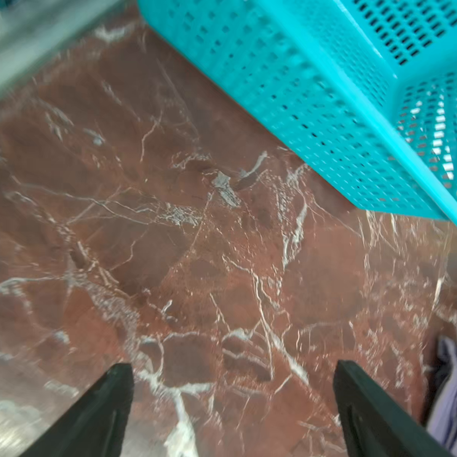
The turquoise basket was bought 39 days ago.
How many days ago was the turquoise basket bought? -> 39 days ago
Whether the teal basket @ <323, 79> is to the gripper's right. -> Yes.
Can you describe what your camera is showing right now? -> A turquoise perforated plastic basket sits on a brown marbled surface with white veins, with two dark gripper fingers at the bottom and a purplish-grey item partly visible at the right edge.
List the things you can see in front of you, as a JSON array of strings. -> ["turquoise plastic basket", "brown marbled surface with white veins", "two dark gripper fingers", "purplish-grey and dark item at the right edge", "grey strip in the top left corner"]
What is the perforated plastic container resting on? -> The brown marbled surface
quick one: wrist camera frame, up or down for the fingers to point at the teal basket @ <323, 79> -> Up.
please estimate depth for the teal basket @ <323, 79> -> 5.8 in.
